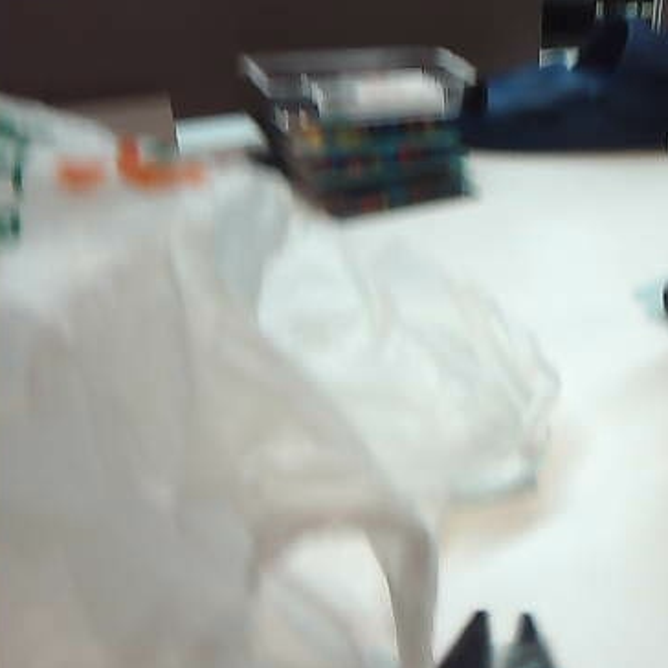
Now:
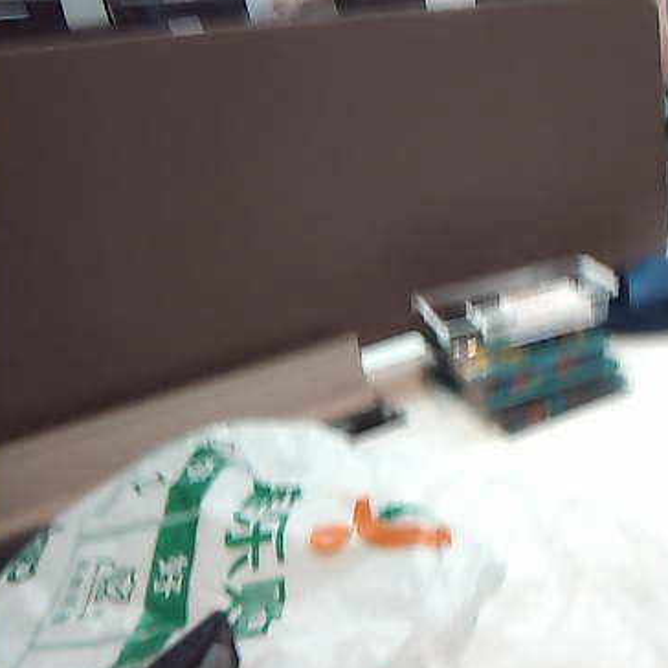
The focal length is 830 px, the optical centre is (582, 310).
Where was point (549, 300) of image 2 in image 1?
[397, 84]
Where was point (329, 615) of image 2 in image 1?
[68, 245]
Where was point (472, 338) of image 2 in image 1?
[305, 109]
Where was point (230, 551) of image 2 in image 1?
out of view
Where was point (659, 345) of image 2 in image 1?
[513, 160]
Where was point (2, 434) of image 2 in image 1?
out of view
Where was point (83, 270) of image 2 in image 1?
out of view
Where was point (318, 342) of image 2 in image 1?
[122, 99]
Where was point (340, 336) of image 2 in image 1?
[150, 95]
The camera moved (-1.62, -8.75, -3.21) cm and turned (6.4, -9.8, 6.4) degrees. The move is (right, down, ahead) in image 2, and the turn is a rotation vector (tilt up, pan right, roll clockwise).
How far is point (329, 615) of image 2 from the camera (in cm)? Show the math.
Match in image 1: (68, 245)
Lens distortion: small
Without the rotation = (68, 245) rotated by (-6.4, 9.8, -6.4) degrees = (248, 385)
Shift in y = 385 - 615 = -230 px
Pixels from centre = 385 - 310 = 75 px
Depth = (focal length * move down - pixels from centre * move ahead) / shift = (830 * (-8.75) - 75 * (-3.21)) / (-230) = (-7262.5 - (-240.75)) / (-230) = -7021.75 / (-230) = 30.5 cm
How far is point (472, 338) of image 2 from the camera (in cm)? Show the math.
Match in image 1: (305, 109)
Lens distortion: small
Without the rotation = (305, 109) rotated by (-6.4, 9.8, -6.4) degrees = (445, 234)
Shift in y = 234 - 338 = -104 px
Pixels from centre = 234 - 310 = -76 px
Depth = (focal length * move down - pixels from centre * move ahead) / shift = (830 * (-8.75) - (-76) * (-3.21)) / (-104) = (-7262.5 - 243.96) / (-104) = -7506.46 / (-104) = 72.2 cm
